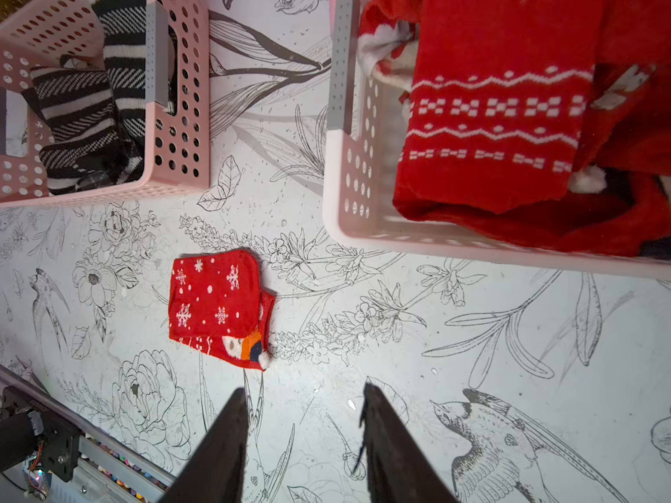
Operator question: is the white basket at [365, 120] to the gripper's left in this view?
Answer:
No
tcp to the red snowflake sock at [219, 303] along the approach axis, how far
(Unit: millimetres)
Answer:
Approximately 175 millimetres.
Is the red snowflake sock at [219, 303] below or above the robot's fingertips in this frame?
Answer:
In the frame, the red snowflake sock at [219, 303] is above the robot's fingertips.
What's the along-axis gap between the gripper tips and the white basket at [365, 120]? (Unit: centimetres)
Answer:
That'd be 15.8 centimetres.
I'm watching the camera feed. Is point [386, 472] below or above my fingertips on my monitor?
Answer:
In the picture, point [386, 472] is below the fingertips.
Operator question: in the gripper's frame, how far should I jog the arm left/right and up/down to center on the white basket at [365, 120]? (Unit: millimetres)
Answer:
It's 41 millimetres right and 67 millimetres up.
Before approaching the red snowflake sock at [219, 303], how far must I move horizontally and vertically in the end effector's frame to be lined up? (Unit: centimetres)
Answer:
Shift 8.9 centimetres left and 9.8 centimetres down.
